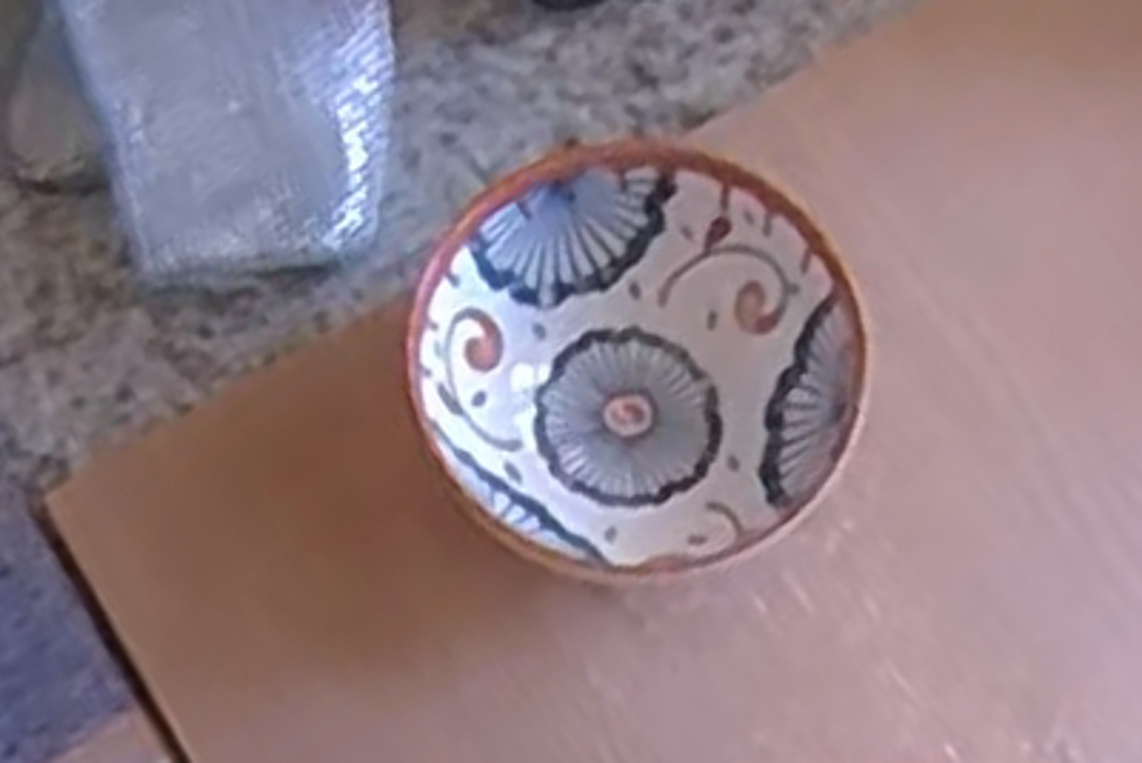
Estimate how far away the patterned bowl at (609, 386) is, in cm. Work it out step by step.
Endpoints: (405, 358), (869, 358)
Actual size ≈ 12.0 cm
Size in pixels = 869 - 405 = 464 px
Focal length ≈ 1940 px
Distance = focal length · actual size / size in pixels = 1940 · 12.0 / 464 = 50.2 cm
